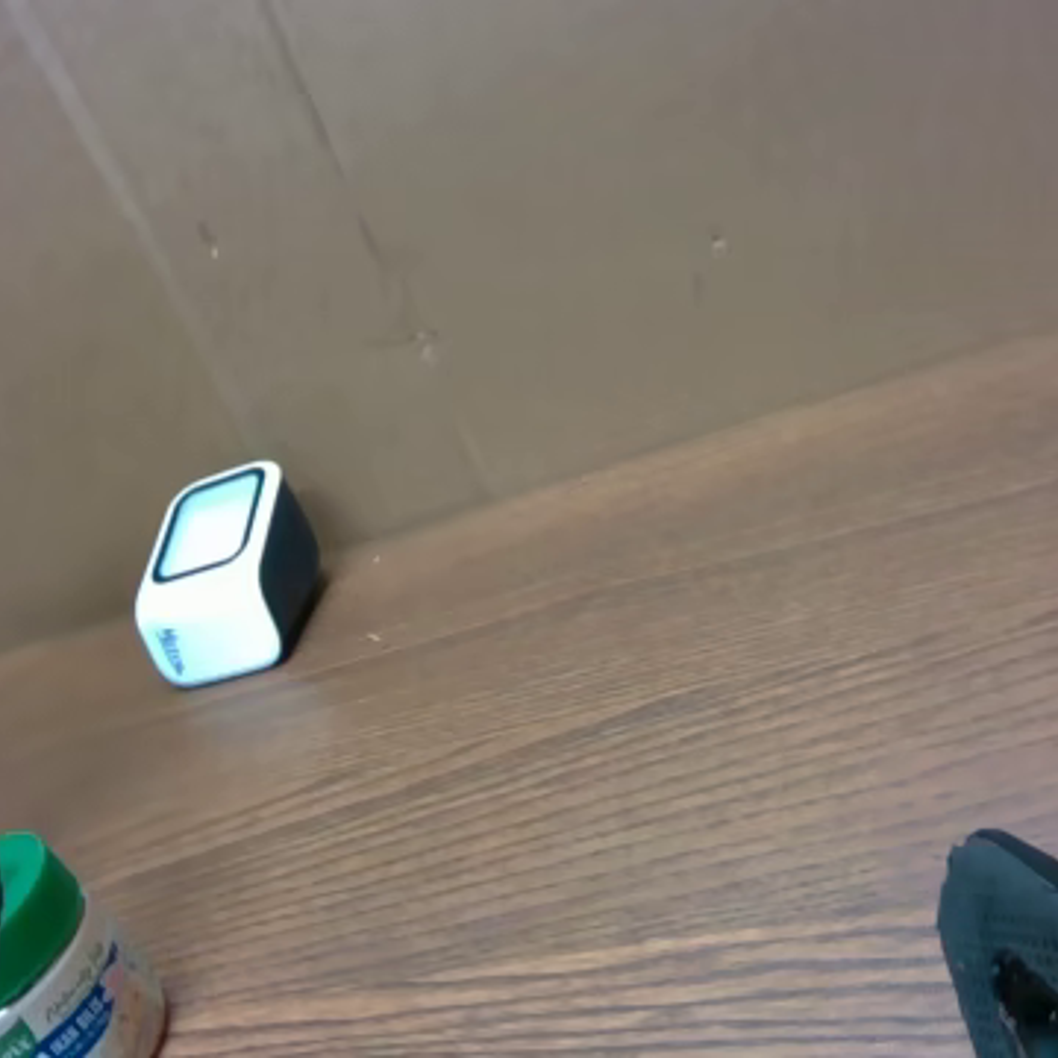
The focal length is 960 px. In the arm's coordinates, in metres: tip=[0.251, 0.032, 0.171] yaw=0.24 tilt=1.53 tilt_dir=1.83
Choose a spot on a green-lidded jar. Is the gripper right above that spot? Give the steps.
Green-lidded jar: at (77, 1000)
Spot straight below the gripper: below the image
Gap right in the image ≈ -0.204 m
Gap up in the image ≈ 0.137 m
Image right, in the arm's axes = (cos(yaw), sin(yaw)) = (cos(0.24), sin(0.24)) = (0.971, 0.238)
Image up, in the arm's axes = (-sin(yaw), cos(yaw)) = (-0.238, 0.971)
Move = gap right × image right + gap up × image up = -0.204 × (0.971, 0.238) + 0.137 × (-0.238, 0.971) = (-0.231, 0.084) m
New position = tip + move = (0.251, 0.032) + (-0.231, 0.084) = (0.020, 0.116) m
Length of the move = √((-0.231)² + 0.084²) = 0.246 m
Lined up (within 0.02 m)? 0.246 ≥ 0.02, so no
